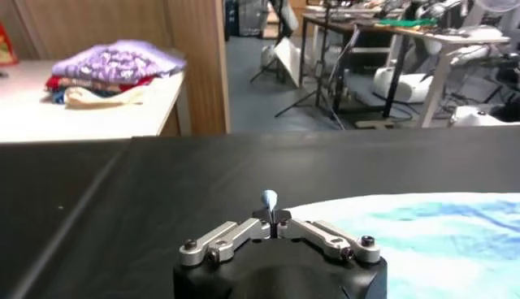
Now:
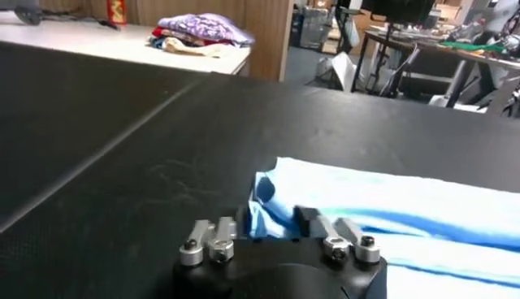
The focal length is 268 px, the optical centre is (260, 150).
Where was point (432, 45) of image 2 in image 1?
[370, 24]
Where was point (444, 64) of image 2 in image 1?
[381, 35]
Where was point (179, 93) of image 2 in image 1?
[84, 202]
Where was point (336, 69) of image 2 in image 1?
[281, 58]
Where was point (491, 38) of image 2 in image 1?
[420, 8]
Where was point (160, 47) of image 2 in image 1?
[62, 102]
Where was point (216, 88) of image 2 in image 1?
[139, 172]
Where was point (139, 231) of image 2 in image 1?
out of view
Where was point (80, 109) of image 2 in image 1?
out of view
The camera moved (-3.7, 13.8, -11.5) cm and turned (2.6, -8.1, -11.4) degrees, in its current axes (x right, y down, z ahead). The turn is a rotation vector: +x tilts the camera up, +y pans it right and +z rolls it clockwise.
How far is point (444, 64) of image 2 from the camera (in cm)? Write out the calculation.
In image 1: (381, 35)
Lens distortion: small
Corrected for the turn = (381, 35) rotated by (-2.6, 8.1, 11.4) degrees = (449, 72)
Parallax in y = 72 - 64 = 8 px, too small to triangulate
Depth ≈ 334.9 cm
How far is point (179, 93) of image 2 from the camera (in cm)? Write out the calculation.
In image 1: (84, 202)
Lens distortion: small
Corrected for the turn = (84, 202) rotated by (-2.6, 8.1, 11.4) degrees = (126, 180)
Parallax in y = 180 - 93 = 87 px
Pixels from centre = 180 - 150 = 30 px
Depth = (focal length × move down - pixels from centre × move ahead) / parallax = (268 × 13.8 - 30 × (-11.5)) / 87 = (3698.4 - (-345)) / 87 = 4043.4 / 87 = 46.5 cm
